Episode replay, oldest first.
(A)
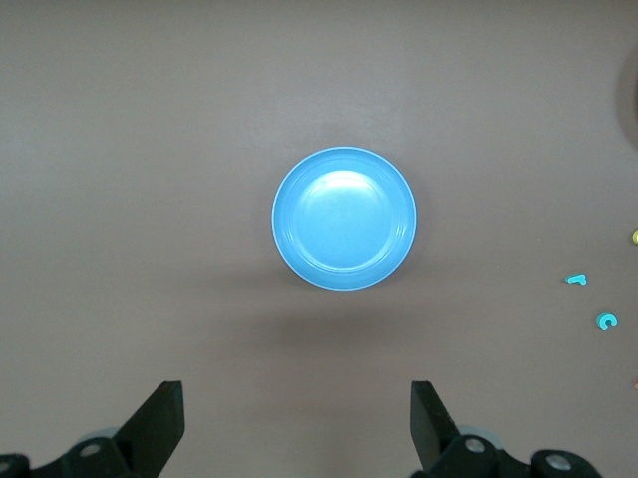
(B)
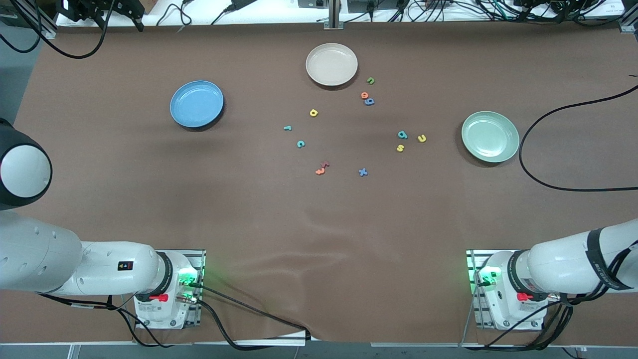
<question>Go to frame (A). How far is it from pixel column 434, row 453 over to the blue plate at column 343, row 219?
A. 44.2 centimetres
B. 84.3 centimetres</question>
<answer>A</answer>
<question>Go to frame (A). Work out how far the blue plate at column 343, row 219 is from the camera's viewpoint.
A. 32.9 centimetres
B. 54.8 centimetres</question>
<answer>B</answer>
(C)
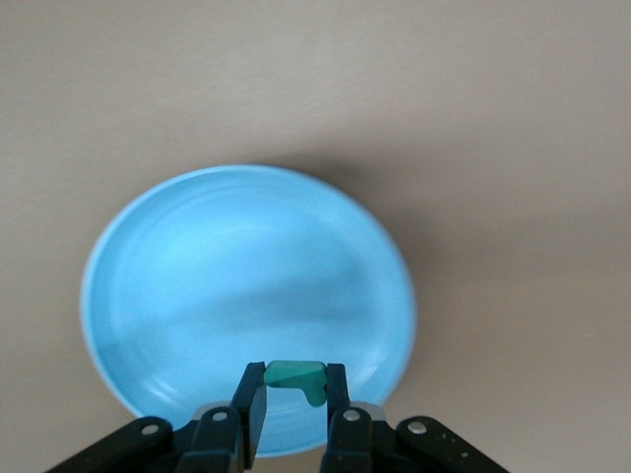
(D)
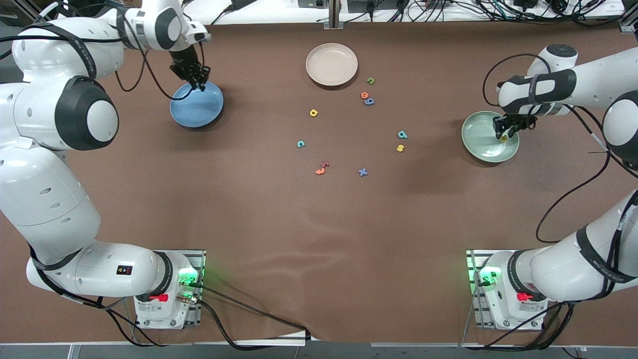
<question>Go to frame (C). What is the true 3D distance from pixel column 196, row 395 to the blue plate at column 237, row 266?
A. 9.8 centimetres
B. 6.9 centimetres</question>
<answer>A</answer>
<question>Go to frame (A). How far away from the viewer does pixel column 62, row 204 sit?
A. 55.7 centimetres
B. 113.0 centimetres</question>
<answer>A</answer>
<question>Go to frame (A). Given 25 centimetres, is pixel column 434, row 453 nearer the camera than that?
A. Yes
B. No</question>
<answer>A</answer>
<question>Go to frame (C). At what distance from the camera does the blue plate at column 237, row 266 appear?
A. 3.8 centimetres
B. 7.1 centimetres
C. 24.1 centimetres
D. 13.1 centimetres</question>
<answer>C</answer>
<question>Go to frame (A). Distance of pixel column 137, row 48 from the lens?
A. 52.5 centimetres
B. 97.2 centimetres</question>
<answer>A</answer>
